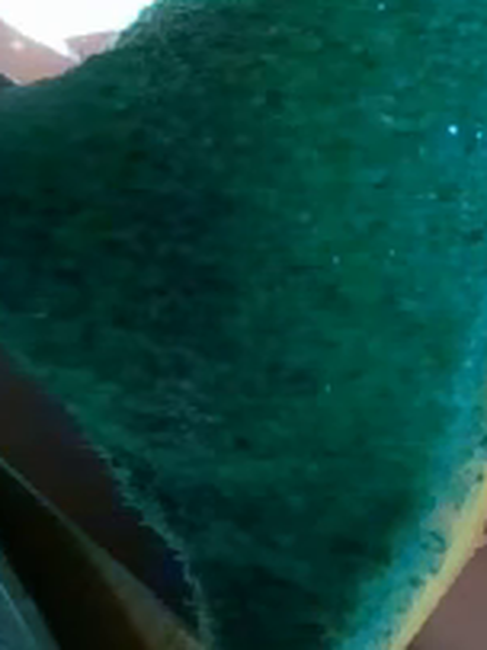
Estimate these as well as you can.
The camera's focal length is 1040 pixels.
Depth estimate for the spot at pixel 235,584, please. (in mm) 75 millimeters.
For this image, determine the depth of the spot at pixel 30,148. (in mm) 72 millimeters.
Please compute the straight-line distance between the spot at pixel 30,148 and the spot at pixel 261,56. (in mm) 17 millimeters.
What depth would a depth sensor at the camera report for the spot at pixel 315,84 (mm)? 68 millimeters.
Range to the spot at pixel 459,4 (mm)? 67 millimeters.
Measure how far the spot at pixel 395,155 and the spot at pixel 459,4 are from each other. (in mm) 11 millimeters.
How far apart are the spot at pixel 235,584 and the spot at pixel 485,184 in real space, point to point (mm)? 32 millimeters.
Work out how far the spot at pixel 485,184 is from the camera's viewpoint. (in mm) 65 millimeters.
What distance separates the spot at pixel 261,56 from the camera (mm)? 70 millimeters.
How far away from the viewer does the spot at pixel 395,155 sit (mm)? 67 millimeters.
